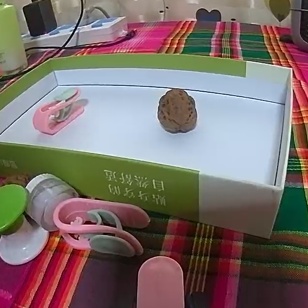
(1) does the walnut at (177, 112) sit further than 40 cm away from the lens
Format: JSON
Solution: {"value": false}
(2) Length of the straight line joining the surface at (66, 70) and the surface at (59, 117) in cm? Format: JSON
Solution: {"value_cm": 9.0}
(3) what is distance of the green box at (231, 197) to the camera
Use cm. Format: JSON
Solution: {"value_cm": 13.4}
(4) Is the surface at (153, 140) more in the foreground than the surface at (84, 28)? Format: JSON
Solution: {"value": true}
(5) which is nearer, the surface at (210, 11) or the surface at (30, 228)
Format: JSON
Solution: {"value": "surface at (30, 228)"}
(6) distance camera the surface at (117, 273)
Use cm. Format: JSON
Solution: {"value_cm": 13.5}
